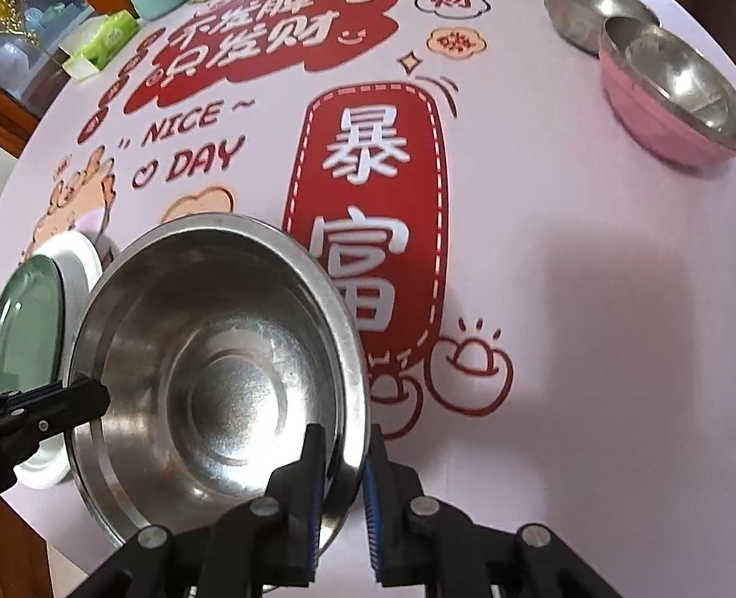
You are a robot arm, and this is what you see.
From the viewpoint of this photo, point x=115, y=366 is 0.151 m away.
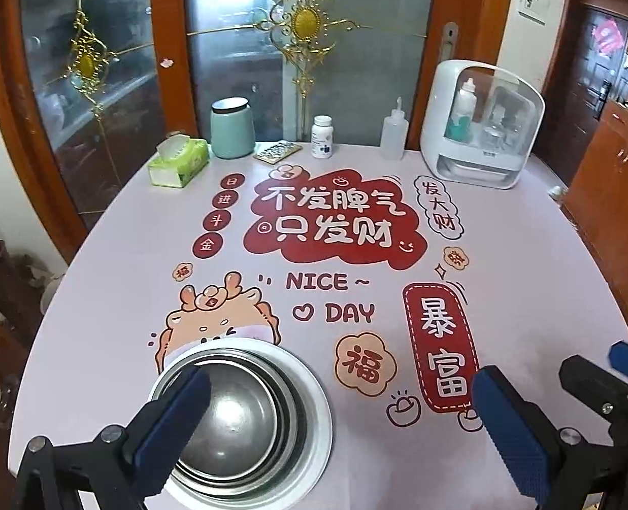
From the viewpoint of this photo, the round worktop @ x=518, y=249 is 0.543 m away.
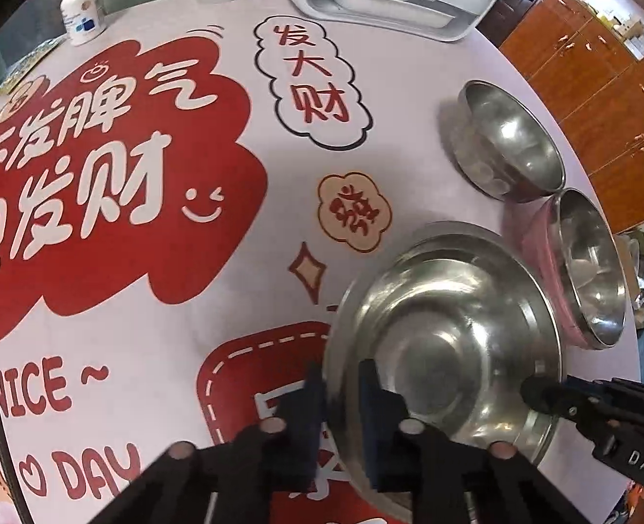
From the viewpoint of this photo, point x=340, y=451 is 0.097 m away.
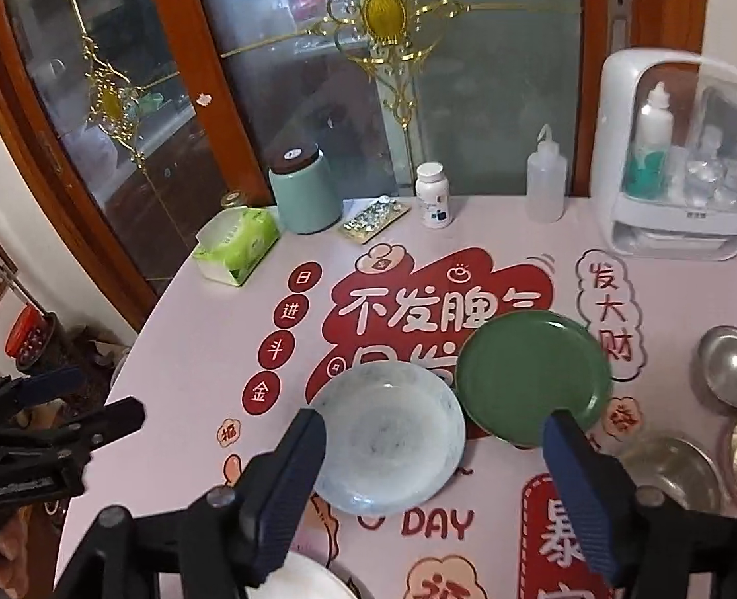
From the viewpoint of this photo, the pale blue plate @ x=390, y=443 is 0.418 m away.
